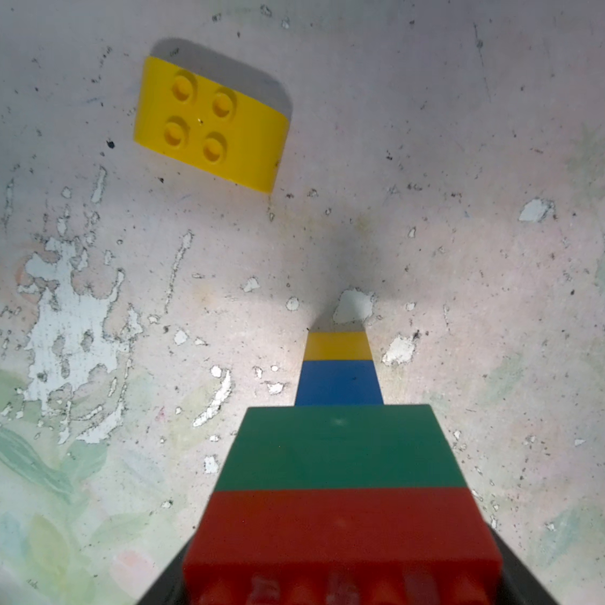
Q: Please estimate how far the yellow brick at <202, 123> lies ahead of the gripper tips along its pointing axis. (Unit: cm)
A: 10.8 centimetres.
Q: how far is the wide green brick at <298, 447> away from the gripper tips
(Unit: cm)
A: 2.6 centimetres.
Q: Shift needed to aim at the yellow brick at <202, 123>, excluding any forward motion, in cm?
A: 5.6 centimetres left; 9.3 centimetres up.
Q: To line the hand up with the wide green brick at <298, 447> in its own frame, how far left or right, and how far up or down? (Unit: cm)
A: 0.9 centimetres left; 2.3 centimetres up.
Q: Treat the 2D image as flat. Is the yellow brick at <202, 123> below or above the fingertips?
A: Above.
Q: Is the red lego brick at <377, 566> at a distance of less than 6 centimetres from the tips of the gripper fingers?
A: Yes.
